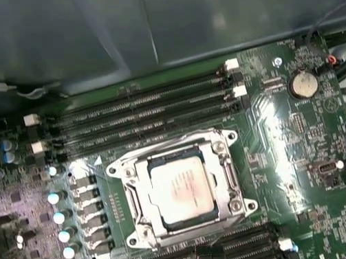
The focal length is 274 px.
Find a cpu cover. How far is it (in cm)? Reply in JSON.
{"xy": [213, 154], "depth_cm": 20.4}
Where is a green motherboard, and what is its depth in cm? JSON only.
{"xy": [299, 154], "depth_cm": 21.4}
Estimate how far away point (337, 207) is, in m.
0.215
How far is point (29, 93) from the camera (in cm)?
18.3
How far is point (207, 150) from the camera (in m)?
0.204
